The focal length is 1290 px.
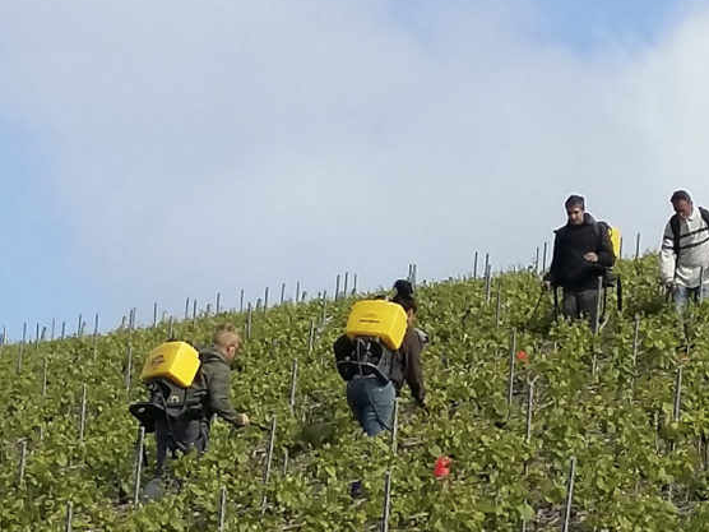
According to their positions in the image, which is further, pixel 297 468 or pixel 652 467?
pixel 297 468

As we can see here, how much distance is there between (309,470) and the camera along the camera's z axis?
35.9 feet

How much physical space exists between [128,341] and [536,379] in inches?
328

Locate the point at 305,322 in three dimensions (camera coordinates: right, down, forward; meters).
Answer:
(-0.66, 0.75, 17.19)

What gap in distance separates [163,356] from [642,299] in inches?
261

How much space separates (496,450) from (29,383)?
8.95 m

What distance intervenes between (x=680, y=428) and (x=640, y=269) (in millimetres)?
7419

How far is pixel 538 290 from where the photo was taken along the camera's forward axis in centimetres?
1641

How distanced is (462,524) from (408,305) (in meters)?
2.68

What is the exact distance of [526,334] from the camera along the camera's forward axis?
540 inches

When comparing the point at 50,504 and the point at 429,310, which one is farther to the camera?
the point at 429,310

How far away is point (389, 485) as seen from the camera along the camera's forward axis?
8.66m

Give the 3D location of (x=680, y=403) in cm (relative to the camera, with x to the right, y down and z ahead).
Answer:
(264, 112, 1038)

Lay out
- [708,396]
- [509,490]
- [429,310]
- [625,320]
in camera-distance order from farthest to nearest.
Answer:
[429,310]
[625,320]
[708,396]
[509,490]

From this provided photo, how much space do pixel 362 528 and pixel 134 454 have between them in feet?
11.8

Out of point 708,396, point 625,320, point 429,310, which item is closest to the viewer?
point 708,396

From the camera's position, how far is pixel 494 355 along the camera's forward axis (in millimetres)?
13518

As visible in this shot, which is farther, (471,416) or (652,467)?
(471,416)

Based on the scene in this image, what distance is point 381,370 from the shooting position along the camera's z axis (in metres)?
10.1

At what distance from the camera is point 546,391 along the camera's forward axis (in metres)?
12.1

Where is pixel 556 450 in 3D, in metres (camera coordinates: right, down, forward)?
(1.51, 1.38, 9.56)

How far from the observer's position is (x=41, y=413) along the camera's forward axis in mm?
14745

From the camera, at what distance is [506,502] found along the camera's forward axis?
8.50 meters
